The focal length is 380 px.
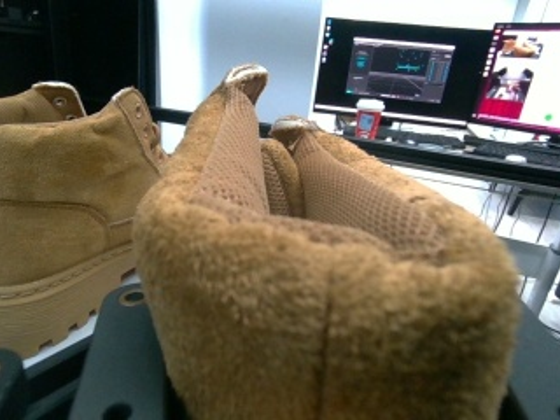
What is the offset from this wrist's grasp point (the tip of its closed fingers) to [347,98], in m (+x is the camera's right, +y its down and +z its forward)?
(0.266, -0.452, 1.430)

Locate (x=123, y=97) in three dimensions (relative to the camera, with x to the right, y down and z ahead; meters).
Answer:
(-0.094, -0.068, 0.222)

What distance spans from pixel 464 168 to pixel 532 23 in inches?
30.15

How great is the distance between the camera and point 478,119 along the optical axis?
149.8 centimetres

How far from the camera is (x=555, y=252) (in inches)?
58.23

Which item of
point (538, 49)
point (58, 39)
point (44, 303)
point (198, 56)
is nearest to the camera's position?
point (44, 303)

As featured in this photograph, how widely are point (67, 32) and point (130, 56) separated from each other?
23.0 centimetres

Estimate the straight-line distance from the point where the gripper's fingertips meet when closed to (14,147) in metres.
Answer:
0.152

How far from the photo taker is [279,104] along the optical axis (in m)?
1.597

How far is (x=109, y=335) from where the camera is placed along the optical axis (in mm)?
70

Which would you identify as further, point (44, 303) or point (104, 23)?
point (104, 23)

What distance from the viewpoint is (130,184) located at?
243 mm

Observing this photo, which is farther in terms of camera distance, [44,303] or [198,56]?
[198,56]

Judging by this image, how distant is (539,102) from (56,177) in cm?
159.6

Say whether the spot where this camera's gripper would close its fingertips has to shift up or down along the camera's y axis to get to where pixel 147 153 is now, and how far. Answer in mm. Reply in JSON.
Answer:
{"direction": "up", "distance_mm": 45}

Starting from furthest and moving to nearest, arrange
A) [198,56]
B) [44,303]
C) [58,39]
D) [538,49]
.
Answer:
[198,56] > [538,49] > [58,39] > [44,303]

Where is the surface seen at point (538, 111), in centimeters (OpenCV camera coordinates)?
(89.8, -34.6, 138.1)

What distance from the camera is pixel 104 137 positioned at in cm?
21.0

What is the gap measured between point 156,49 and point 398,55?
93.5 cm

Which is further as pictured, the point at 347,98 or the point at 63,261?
the point at 347,98

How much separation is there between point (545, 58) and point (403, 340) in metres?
1.641

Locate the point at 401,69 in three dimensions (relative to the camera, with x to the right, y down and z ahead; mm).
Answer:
(461, -538, 1480)

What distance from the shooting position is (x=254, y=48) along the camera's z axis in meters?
1.537

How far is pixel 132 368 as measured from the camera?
2.51 inches

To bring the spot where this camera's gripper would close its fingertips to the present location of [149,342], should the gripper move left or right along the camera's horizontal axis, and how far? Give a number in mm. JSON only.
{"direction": "left", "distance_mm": 26}

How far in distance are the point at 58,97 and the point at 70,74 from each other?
126.6 cm

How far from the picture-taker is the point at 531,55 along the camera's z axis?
135.3 cm
